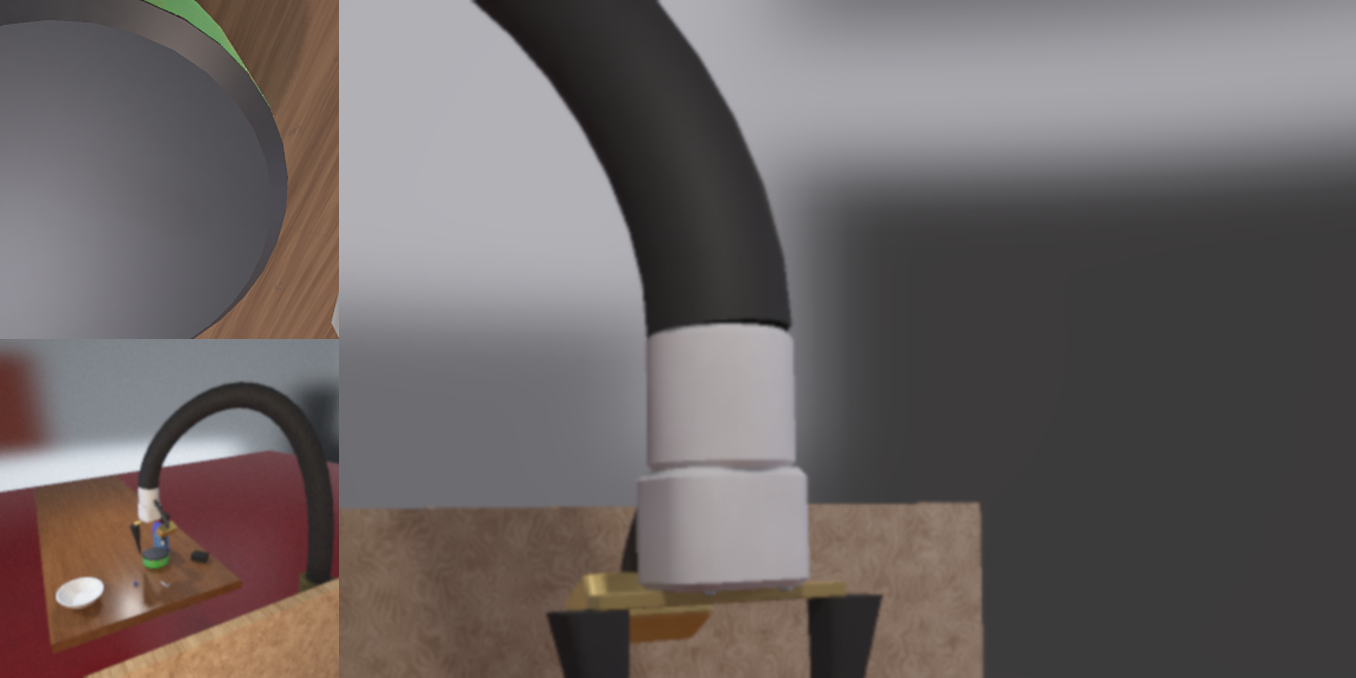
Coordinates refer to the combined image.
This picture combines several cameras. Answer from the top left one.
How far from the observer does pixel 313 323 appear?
0.181m

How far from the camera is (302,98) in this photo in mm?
146

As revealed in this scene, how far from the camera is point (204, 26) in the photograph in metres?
0.109

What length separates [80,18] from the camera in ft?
0.314

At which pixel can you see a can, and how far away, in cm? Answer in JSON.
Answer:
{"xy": [59, 171], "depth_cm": 10.8}

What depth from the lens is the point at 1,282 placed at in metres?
0.119

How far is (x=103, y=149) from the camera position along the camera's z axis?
107 mm

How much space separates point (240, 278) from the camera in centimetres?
12.4

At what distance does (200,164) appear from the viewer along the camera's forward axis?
111 millimetres
